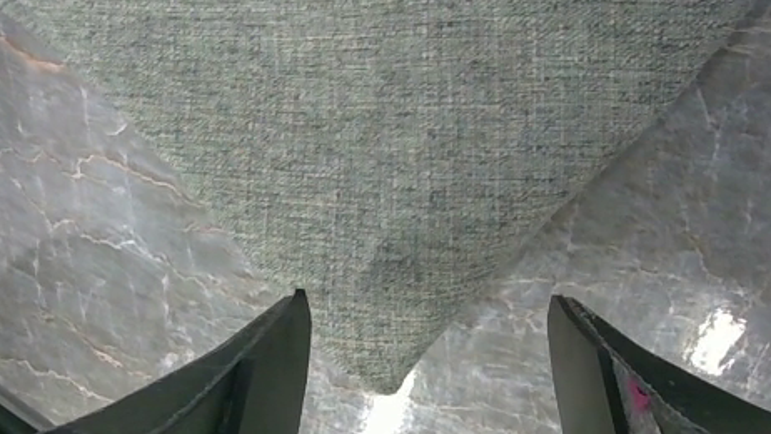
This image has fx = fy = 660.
Moving straight along its axis, the tool tip reaches the level of the cloth at (386, 32) after 2.2 inches.
Relative to the jaws, the side-to-side position of the cloth at (386, 32) is 0.4 inches to the left.
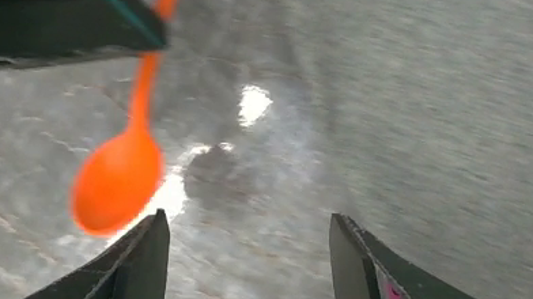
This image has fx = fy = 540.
Moving straight along its axis, the tool tip reaches the level of the smooth orange spoon at (117, 180) after 2.0 inches.
Relative to the jaws, the side-to-side position of the smooth orange spoon at (117, 180) is 2.1 inches to the left.
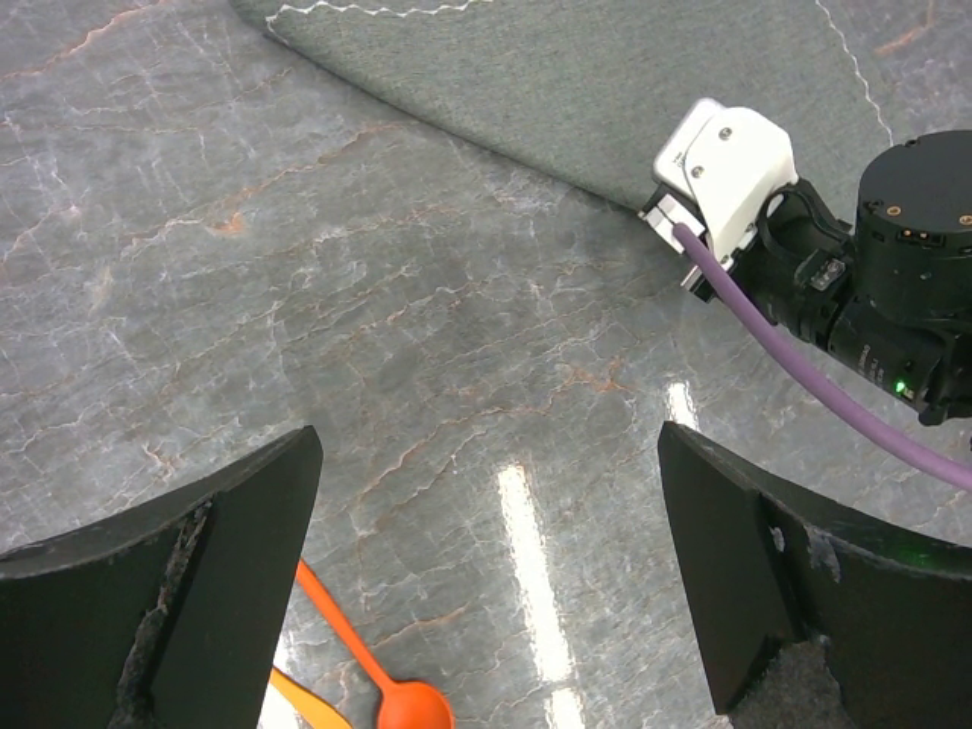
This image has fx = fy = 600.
Relative to the jaws, the side-to-side position of the spoon at (413, 705) is 1.8 inches to the left.
